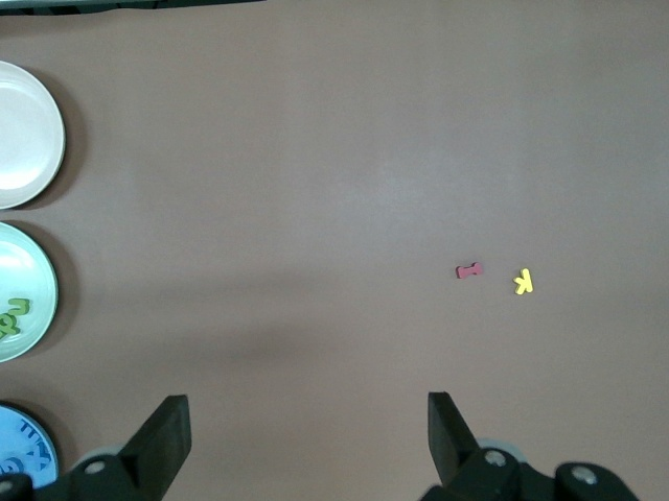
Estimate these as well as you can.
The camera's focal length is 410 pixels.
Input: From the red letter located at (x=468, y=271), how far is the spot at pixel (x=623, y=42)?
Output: About 37.9 cm
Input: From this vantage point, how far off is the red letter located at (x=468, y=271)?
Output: About 56.1 cm
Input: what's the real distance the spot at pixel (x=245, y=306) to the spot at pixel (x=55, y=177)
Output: About 32.2 cm
